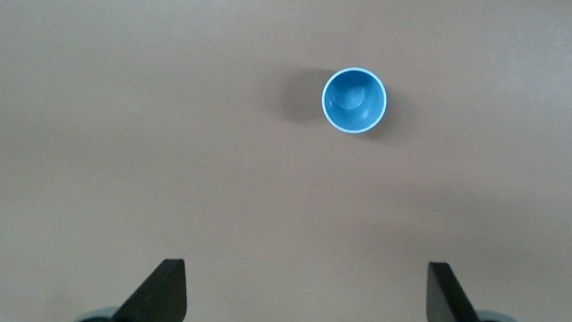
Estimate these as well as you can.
[request] Does the ray from the fingers go within 26 millimeters of the light-blue cup? (yes/no)
[reply] no
[request] How far ahead of your fingertips is the light-blue cup, counting only the way the gripper faces, in millimetres? A rough figure will do. Tell me briefly.
[reply] About 444 millimeters along the axis.
